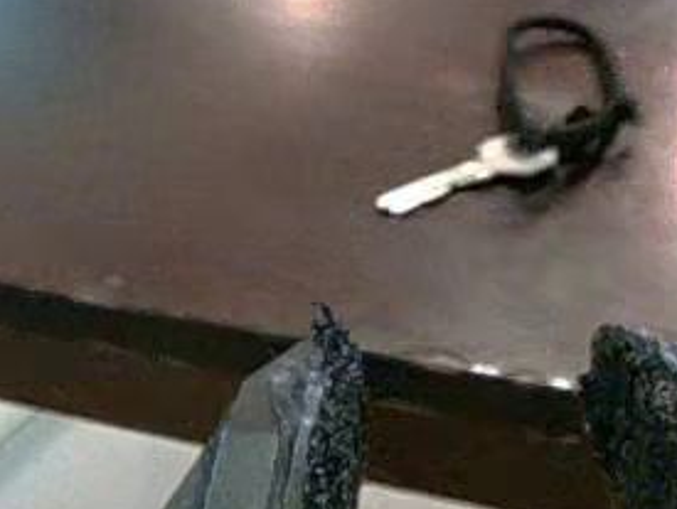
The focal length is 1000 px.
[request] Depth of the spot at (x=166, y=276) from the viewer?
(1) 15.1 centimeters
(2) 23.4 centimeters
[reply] (2) 23.4 centimeters
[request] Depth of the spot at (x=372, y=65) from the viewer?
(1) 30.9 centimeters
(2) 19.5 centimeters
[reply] (1) 30.9 centimeters
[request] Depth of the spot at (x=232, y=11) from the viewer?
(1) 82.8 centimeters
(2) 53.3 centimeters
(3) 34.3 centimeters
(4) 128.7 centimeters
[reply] (3) 34.3 centimeters
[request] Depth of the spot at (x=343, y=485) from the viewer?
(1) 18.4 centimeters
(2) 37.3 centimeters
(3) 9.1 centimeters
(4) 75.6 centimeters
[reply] (3) 9.1 centimeters
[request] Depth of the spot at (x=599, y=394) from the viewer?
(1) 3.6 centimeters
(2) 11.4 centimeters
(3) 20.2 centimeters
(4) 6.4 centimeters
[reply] (2) 11.4 centimeters
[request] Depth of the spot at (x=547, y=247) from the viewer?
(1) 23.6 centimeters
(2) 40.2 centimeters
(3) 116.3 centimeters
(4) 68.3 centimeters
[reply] (1) 23.6 centimeters
